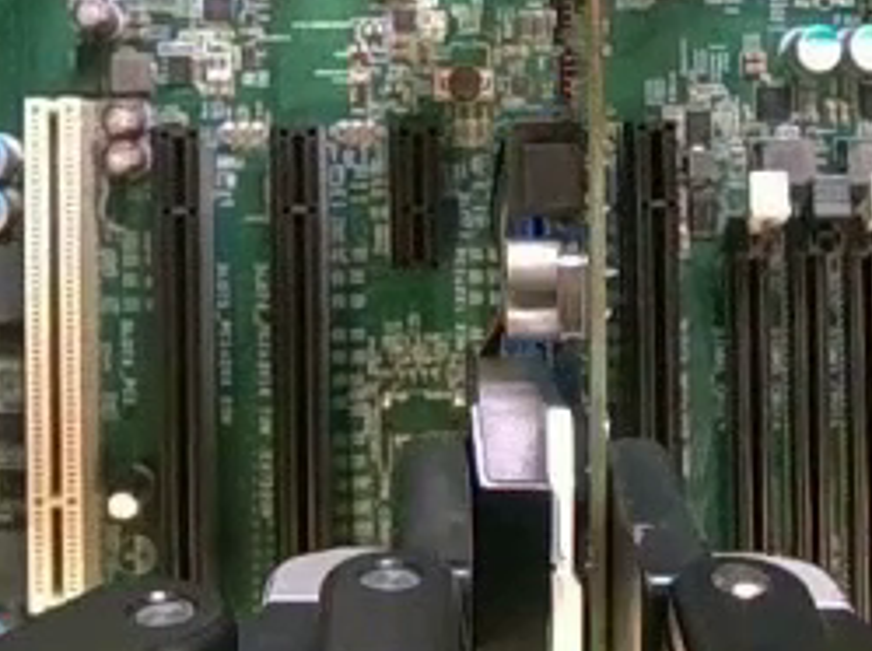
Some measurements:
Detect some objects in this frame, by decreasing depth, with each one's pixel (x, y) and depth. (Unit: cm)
1. black memory slot: [747, 267]; 24.3 cm
2. black memory slot: [810, 432]; 24.2 cm
3. black memory slot: [649, 404]; 24.1 cm
4. black memory slot: [414, 145]; 24.1 cm
5. black memory slot: [183, 309]; 23.9 cm
6. black memory slot: [299, 253]; 23.7 cm
7. beige PCI slot: [61, 134]; 23.3 cm

